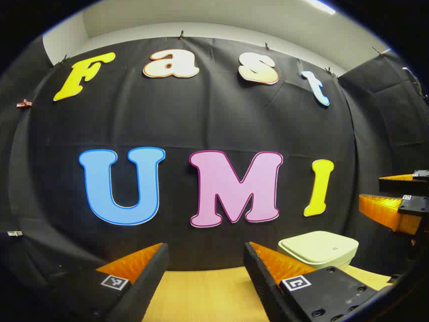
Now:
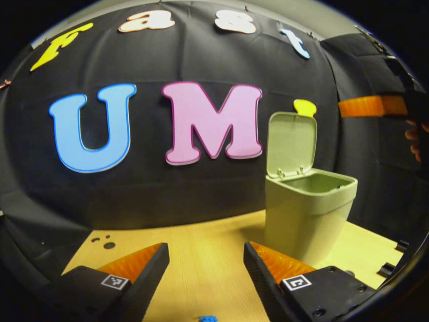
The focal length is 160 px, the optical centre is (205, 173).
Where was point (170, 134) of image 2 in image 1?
[195, 201]
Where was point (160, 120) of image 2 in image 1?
[187, 185]
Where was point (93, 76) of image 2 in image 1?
[121, 129]
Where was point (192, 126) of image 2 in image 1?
[216, 195]
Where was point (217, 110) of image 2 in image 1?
[240, 179]
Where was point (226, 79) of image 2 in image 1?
[250, 146]
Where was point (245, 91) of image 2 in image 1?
[267, 159]
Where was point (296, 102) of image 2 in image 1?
[315, 163]
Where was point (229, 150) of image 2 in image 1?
[248, 215]
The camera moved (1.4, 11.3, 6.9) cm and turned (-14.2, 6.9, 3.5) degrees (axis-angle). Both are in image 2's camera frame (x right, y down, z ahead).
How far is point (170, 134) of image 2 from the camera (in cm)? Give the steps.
In image 1: (195, 201)
Lens distortion: too large to triangulate
Depth by eye ≈ 48.2 cm
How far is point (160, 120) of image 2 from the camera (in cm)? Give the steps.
In image 1: (187, 185)
Lens distortion: too large to triangulate
Depth by eye ≈ 46.0 cm
